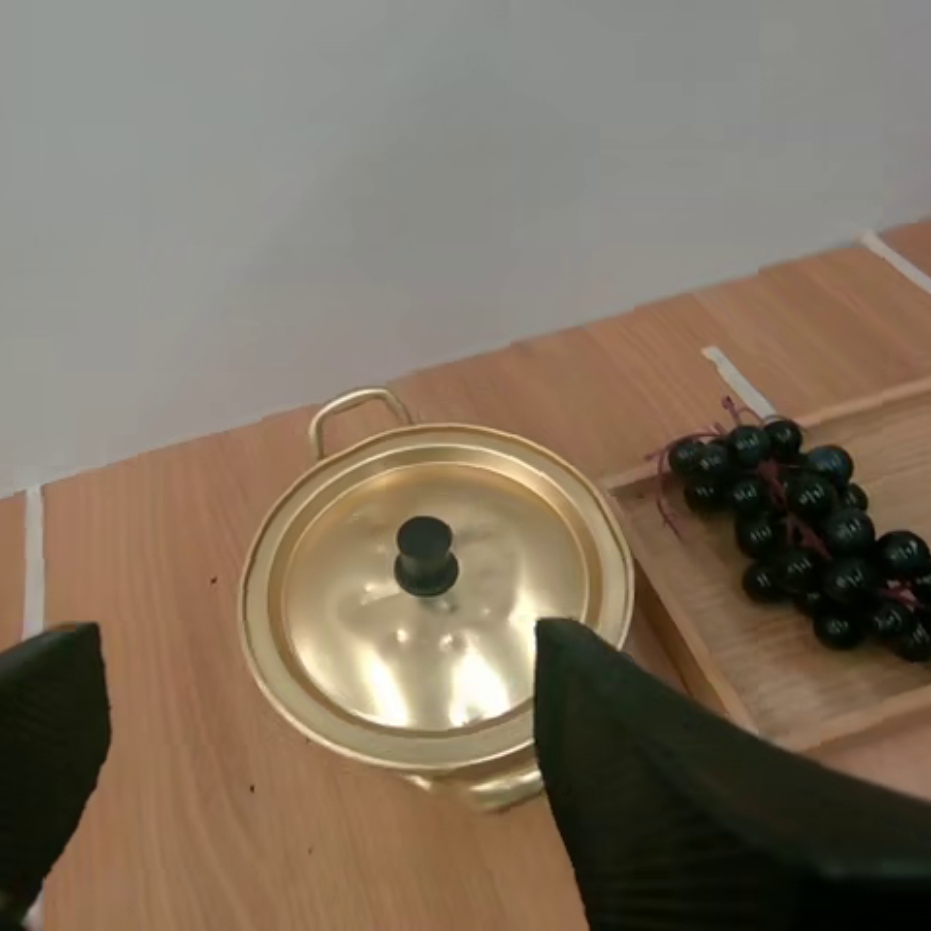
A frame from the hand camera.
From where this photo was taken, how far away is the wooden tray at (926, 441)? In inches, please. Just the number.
16.4
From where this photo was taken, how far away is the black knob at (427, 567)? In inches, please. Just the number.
12.1
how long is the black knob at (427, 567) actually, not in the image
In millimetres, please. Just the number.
34
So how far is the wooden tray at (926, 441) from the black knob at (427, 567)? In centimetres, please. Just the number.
30.7
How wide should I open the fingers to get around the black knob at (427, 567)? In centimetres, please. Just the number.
2.2
